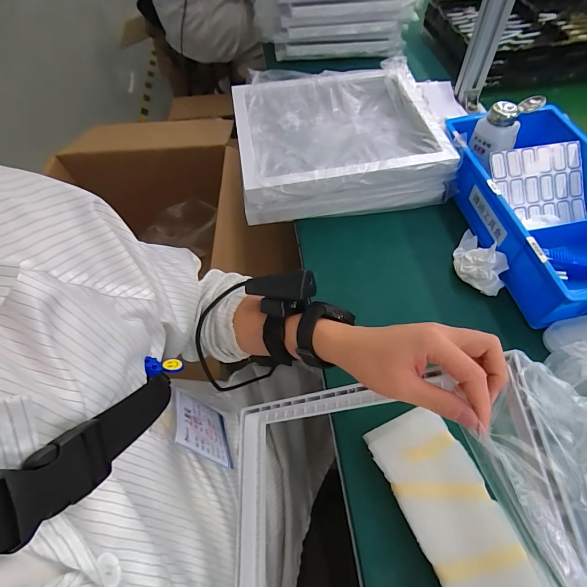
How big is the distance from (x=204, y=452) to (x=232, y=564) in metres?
0.149

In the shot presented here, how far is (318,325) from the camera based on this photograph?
321 millimetres

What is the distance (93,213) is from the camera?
26.0 cm

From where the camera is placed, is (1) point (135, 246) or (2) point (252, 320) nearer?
(1) point (135, 246)

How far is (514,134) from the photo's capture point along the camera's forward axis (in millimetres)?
458

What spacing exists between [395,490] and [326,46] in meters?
0.885

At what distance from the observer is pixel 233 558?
355 millimetres

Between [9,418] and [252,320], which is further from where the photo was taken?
[252,320]

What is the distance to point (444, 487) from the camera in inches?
11.80

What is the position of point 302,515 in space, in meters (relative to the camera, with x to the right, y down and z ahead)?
(0.018, 0.313, 0.483)

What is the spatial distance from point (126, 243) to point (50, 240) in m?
0.056

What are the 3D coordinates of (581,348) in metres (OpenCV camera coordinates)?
(0.279, 0.053, 0.295)

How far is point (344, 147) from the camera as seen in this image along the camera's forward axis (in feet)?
1.762

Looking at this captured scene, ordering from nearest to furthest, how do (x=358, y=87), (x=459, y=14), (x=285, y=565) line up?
(x=285, y=565), (x=358, y=87), (x=459, y=14)

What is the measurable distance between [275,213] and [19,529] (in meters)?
0.421

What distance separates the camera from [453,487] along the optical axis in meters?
0.298

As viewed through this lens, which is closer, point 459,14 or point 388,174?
point 388,174

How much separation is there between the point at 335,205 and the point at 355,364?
12.10 inches

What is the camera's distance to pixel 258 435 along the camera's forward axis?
1.407 ft

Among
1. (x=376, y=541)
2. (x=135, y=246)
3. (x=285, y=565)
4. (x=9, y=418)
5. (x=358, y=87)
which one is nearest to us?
(x=9, y=418)

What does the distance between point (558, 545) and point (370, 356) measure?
0.168 meters

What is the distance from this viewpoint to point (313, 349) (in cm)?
31.9

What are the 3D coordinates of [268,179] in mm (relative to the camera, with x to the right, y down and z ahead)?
(-31, -161, 478)
